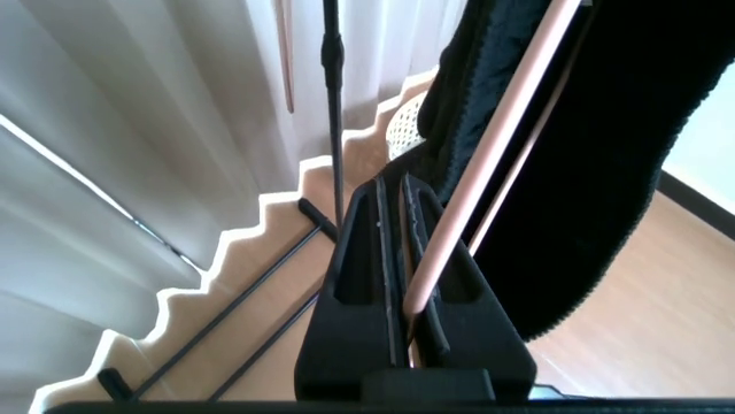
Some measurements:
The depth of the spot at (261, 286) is 124 centimeters.
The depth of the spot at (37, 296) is 82 centimeters.
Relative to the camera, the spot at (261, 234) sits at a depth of 133 centimeters.
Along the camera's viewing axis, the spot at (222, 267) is 127 centimeters out.
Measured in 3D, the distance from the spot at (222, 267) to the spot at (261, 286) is 16 centimeters.
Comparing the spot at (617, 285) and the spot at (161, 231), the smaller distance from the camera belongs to the spot at (161, 231).
